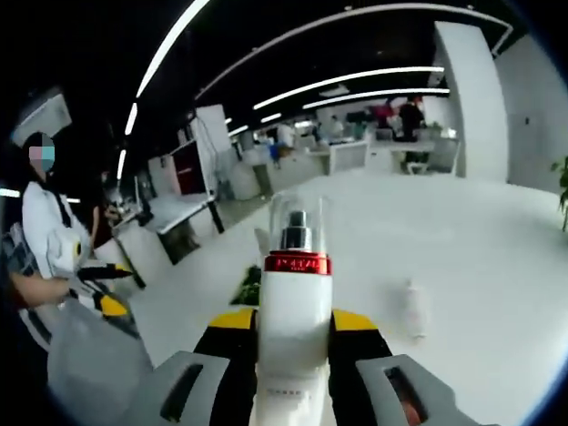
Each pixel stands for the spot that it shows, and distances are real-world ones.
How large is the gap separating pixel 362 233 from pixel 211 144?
14.422 feet

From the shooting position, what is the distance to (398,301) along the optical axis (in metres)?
0.252

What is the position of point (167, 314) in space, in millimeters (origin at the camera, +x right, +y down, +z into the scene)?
(-281, 233, 347)

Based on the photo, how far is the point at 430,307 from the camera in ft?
0.701

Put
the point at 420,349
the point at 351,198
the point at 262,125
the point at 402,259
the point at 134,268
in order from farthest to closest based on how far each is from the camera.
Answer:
the point at 262,125 → the point at 134,268 → the point at 351,198 → the point at 402,259 → the point at 420,349

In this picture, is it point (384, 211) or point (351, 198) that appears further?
point (351, 198)

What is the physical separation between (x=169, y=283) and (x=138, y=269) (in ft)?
4.886

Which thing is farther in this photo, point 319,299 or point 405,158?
point 405,158

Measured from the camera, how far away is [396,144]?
235.2 cm

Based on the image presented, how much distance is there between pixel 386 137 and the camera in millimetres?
3614

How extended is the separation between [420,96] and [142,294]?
19.156 feet

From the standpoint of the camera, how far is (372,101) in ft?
13.034

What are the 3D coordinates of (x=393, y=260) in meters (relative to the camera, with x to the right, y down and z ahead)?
(0.228, 0.099, 0.348)

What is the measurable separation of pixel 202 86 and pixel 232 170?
2.018 m

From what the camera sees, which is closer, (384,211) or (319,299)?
(319,299)

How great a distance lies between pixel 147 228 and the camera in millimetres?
665

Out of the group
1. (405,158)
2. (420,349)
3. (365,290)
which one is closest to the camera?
(420,349)

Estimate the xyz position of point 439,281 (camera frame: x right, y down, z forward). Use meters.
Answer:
(0.281, 0.122, 0.249)

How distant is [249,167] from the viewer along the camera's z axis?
12.206 feet

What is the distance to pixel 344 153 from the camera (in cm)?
168.6

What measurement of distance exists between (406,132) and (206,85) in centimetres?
427.2

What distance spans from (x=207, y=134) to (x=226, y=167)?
39.17 inches

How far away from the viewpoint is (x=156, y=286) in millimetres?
468
